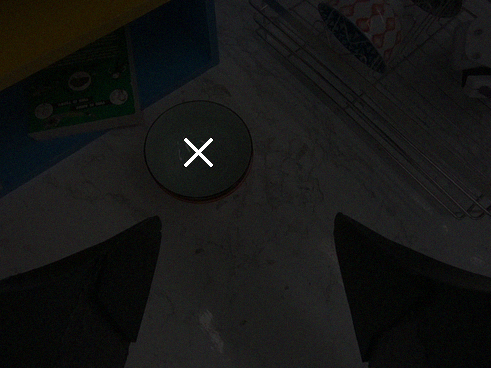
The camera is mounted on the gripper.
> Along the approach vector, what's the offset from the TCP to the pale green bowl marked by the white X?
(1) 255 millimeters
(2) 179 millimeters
(2) 179 millimeters
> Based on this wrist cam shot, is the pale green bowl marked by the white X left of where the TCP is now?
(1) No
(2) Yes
(2) Yes
